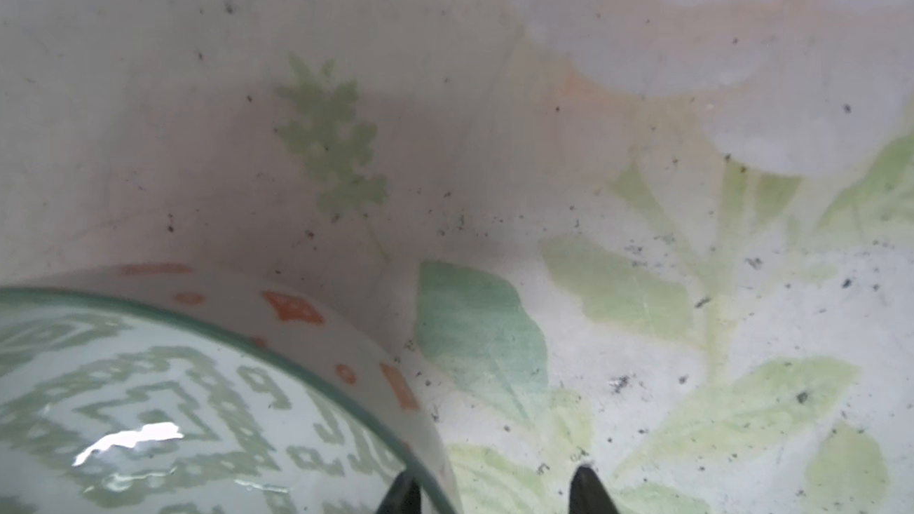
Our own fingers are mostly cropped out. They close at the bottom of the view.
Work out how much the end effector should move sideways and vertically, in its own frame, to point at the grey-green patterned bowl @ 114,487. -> left 9.7 cm; down 2.2 cm
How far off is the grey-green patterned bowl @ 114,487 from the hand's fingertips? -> 10.2 cm
